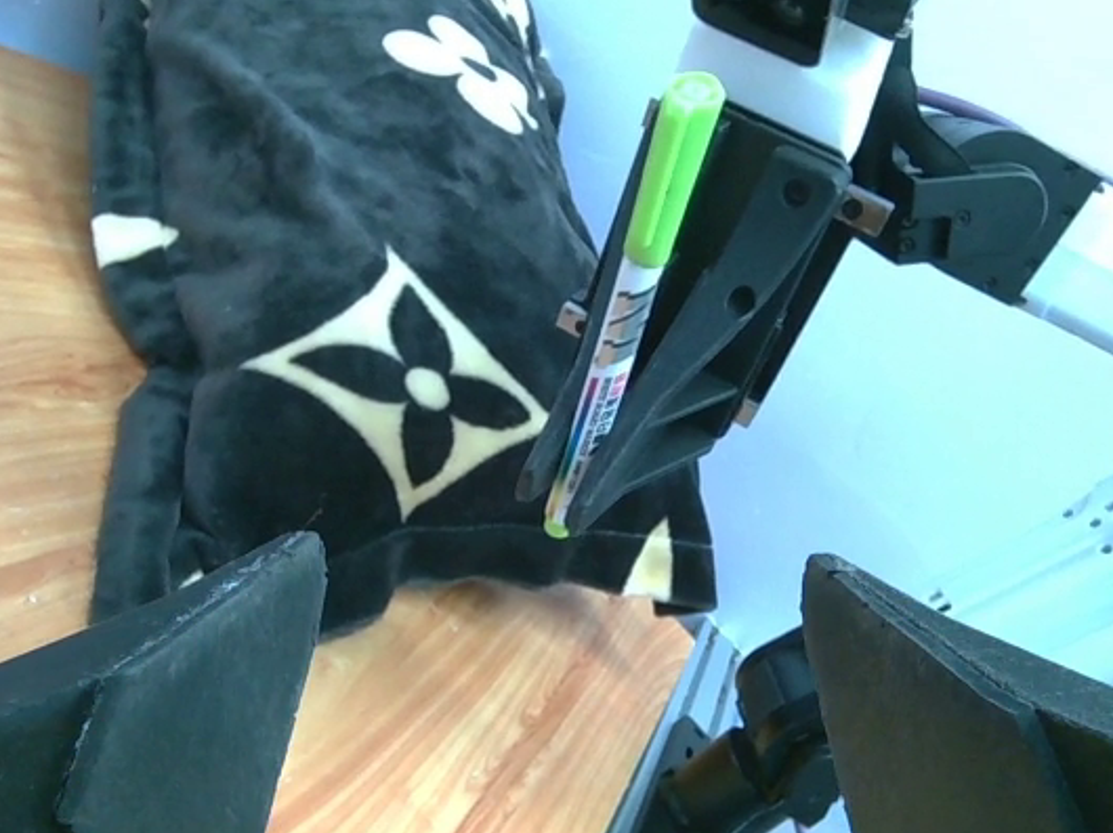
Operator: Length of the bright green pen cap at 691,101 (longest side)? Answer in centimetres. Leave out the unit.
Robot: 4.2
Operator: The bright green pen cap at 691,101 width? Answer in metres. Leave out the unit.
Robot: 0.012
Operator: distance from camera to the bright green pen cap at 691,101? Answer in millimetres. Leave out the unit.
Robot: 166
